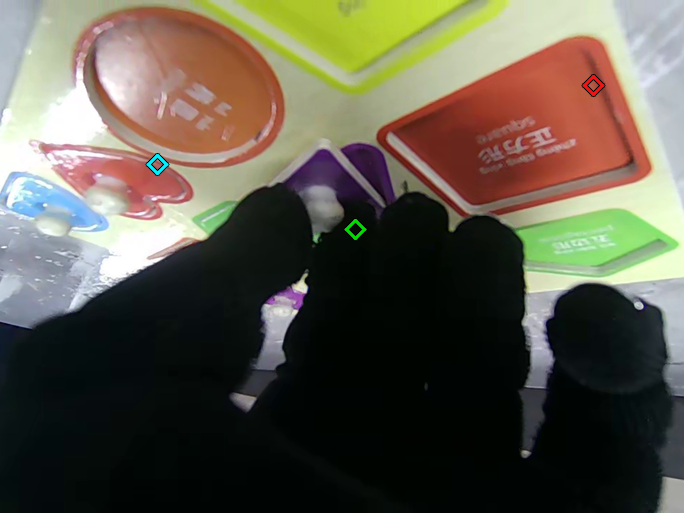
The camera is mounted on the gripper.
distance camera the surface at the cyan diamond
12.3cm or so.
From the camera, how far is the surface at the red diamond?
Somewhere near 7.7cm.
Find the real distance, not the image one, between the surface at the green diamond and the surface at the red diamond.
approx 6.7cm
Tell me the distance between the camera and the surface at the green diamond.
Somewhere near 11.8cm.
